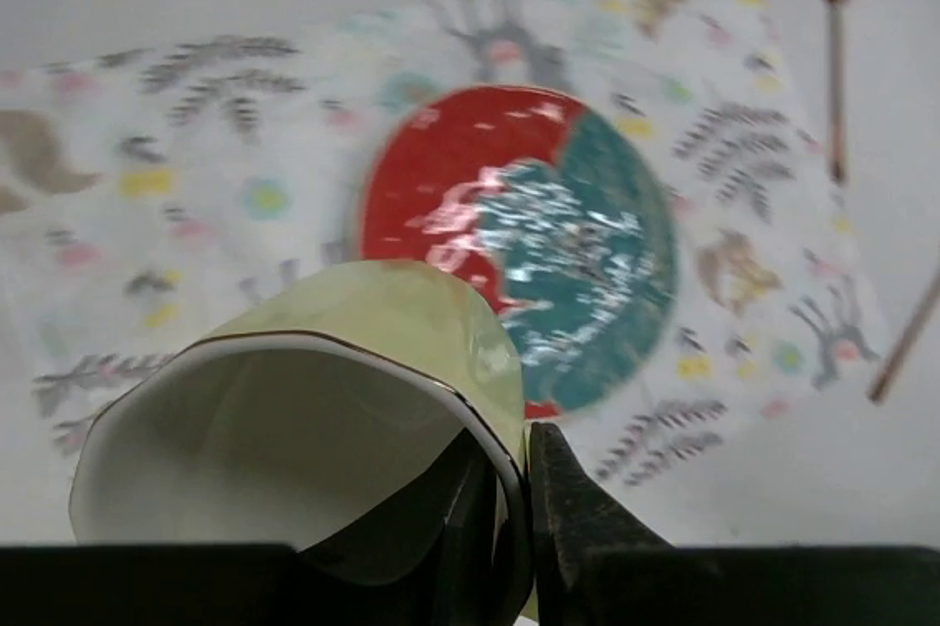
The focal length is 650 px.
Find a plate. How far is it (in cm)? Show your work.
Position in the image: (507, 186)
Edge pixels: (411, 118), (652, 350)
Apparent span = √((652 - 411)² + (350 - 118)²) = 335 px
Physical span ≈ 20.8 cm
Distance from the camera = focal length · physical span / apparent span = 650 · 20.8 / 335 = 40.4 cm
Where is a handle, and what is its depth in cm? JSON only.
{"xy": [894, 362], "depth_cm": 52.5}
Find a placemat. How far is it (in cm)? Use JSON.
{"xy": [183, 178], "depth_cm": 36.0}
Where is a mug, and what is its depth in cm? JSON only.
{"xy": [289, 420], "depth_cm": 15.3}
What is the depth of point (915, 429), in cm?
52.7
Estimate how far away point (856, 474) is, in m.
0.502
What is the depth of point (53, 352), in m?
0.333
